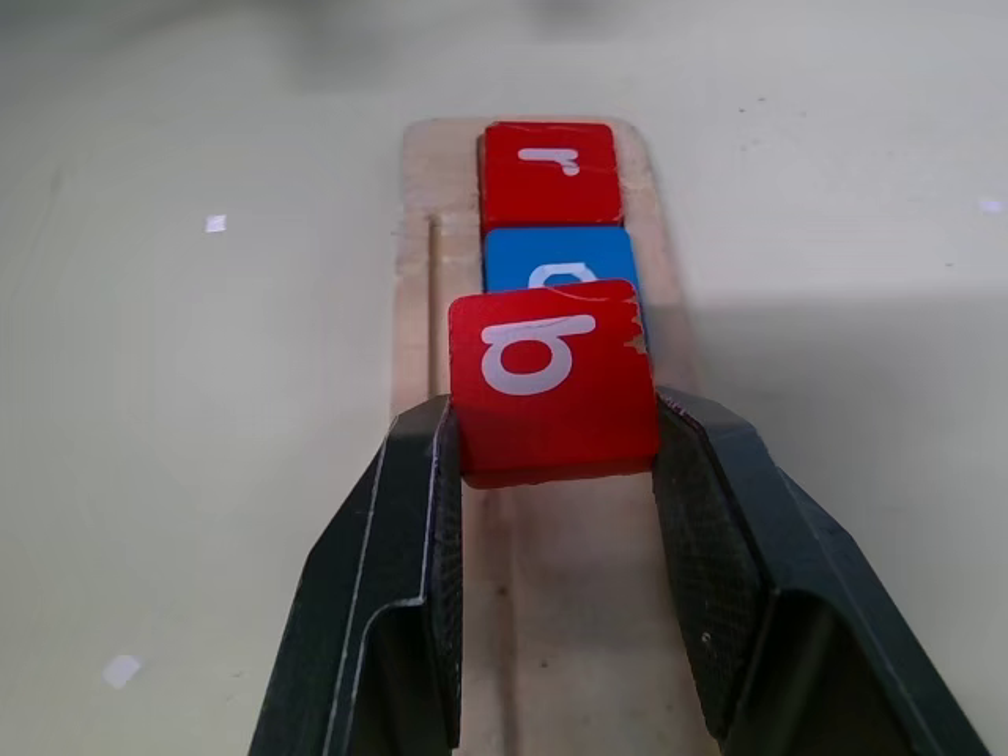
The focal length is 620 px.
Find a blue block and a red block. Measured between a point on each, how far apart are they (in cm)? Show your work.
Blue block: pixel (523, 259), depth: about 12.9 cm
Red block: pixel (552, 369), depth: about 9.7 cm
Difference in the image plane: about 2.4 cm
Depth difference = 12.9 - 9.7 = 3.2 cm
Distance = sqrt(difference in the image plane^2 + depth difference^2) = sqrt(2.4^2 + 3.2^2) = 4.0 cm
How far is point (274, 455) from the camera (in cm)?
11.9
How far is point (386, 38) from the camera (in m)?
0.175
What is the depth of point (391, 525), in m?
0.066
